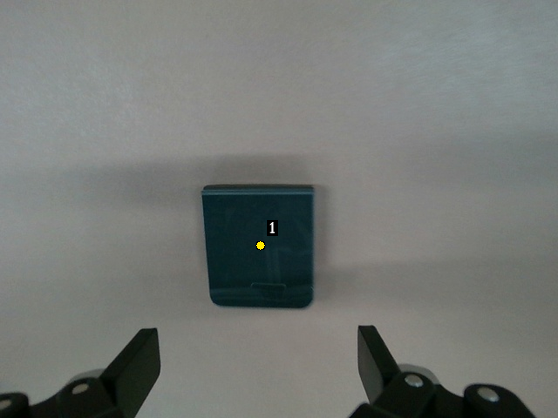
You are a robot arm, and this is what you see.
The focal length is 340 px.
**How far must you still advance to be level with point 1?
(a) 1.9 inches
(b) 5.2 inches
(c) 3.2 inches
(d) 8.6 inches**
(a)

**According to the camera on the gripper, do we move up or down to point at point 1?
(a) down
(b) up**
(b)

